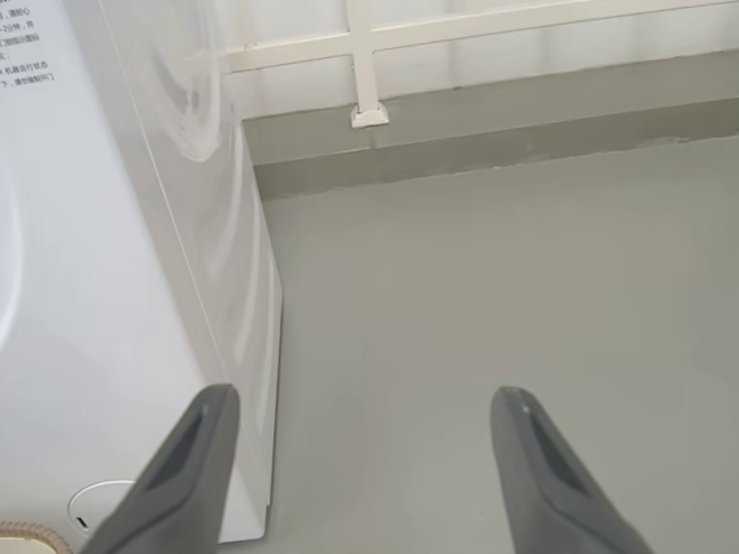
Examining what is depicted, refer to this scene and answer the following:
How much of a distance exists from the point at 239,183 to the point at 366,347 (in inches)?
10.46

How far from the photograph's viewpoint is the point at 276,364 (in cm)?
80.5

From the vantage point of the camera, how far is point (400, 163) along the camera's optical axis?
122.1cm

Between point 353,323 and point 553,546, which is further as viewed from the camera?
point 353,323

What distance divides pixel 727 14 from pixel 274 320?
1.153 metres

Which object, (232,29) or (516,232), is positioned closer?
(516,232)

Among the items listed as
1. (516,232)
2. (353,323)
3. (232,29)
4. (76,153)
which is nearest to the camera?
(76,153)

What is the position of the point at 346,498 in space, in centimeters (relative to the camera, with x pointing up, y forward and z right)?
(-22.8, 64.5, -2.6)

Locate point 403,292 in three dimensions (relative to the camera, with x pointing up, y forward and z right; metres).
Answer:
(-0.024, 0.940, 0.046)

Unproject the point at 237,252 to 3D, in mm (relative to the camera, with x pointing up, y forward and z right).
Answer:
(24, 660, -136)

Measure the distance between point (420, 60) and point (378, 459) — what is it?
37.20 inches

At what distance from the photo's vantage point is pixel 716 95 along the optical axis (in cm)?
120.2

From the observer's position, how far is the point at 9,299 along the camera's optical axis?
17.04 inches

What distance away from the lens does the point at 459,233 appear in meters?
1.051

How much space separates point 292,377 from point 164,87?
41.9cm

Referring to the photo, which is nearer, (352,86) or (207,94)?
(207,94)

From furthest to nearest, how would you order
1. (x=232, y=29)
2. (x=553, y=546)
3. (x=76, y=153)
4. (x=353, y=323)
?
(x=232, y=29) > (x=353, y=323) > (x=76, y=153) > (x=553, y=546)

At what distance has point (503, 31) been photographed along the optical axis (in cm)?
124.8

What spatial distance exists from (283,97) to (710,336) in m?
0.925

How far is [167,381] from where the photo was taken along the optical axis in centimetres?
46.9

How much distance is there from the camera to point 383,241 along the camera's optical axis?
1.061 metres

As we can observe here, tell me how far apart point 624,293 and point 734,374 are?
0.181 meters

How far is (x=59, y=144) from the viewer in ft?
1.219
